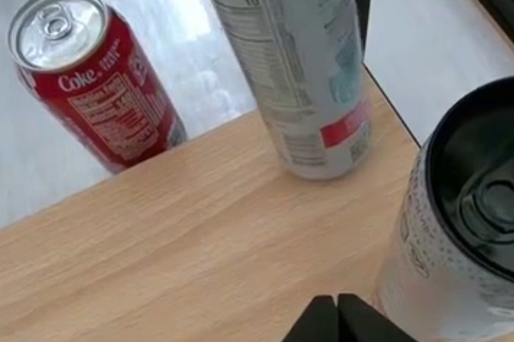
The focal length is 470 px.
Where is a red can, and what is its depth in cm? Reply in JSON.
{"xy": [87, 74], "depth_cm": 23.7}
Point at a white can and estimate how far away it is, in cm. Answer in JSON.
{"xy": [293, 26], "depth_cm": 17.1}
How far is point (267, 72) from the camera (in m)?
0.197
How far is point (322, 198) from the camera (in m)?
0.278
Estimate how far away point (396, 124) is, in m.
0.289
